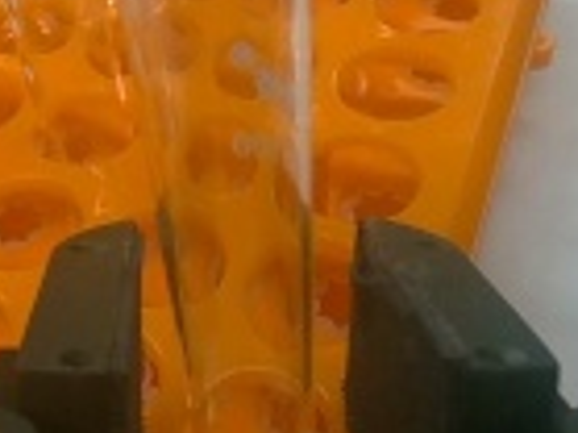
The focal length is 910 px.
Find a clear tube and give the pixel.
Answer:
(230,122)

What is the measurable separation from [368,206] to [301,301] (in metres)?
0.054

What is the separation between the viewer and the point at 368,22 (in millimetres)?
162

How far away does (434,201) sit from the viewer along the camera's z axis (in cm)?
12.4

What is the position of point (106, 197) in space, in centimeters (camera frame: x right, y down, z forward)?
(-2.8, -0.3, 13.5)

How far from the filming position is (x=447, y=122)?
14.5cm

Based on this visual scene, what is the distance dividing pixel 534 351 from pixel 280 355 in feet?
0.081

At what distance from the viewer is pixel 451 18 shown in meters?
0.172

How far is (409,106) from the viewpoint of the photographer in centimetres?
15.5

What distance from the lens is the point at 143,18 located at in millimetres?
71

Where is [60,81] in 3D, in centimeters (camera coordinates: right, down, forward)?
(-3.9, -2.3, 15.2)

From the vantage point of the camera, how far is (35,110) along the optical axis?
0.149 meters

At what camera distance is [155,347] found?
10.2 cm

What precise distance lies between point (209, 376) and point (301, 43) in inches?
1.36
